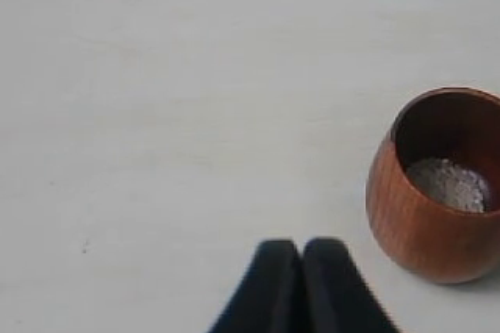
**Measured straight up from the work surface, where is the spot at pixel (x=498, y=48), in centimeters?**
0.0

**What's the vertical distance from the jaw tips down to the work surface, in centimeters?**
25.1

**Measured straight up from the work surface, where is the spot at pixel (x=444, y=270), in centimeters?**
3.2

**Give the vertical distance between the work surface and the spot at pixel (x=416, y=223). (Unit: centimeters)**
6.1

